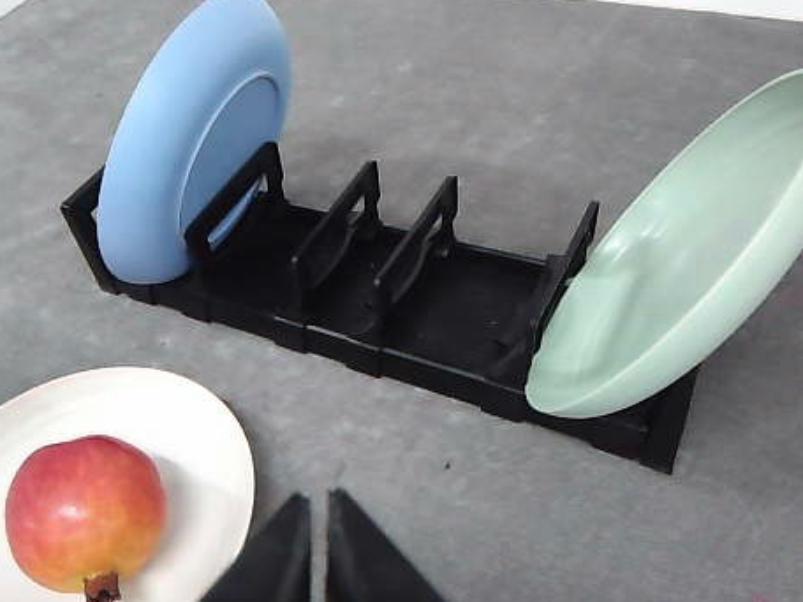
- If this photo were printed as a transparency, would the pomegranate appear on the right or left when viewed face-up?
- left
- If the left and right halves of the photo were swapped, would the pomegranate end up in the right half?
- yes
